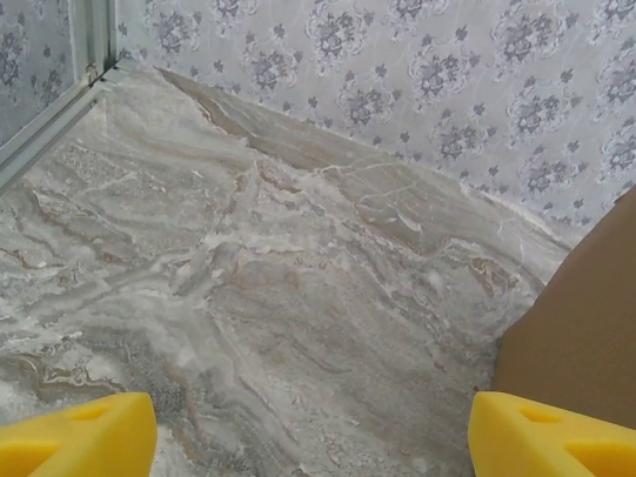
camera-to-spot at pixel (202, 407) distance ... 29.5 cm
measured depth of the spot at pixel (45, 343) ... 28.9 cm
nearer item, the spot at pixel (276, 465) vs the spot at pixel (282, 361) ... the spot at pixel (276, 465)
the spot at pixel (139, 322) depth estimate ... 31.9 cm
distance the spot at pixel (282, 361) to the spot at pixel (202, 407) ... 6.5 cm
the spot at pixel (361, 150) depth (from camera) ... 53.3 cm
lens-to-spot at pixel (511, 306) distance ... 44.3 cm
